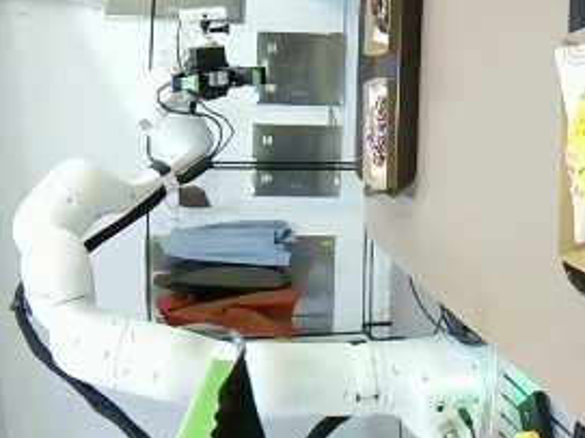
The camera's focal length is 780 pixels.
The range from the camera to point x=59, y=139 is 4.29 metres.
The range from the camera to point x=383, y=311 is 4.54 metres.
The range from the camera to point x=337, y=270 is 4.52 metres.
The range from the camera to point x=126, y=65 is 4.29 metres.
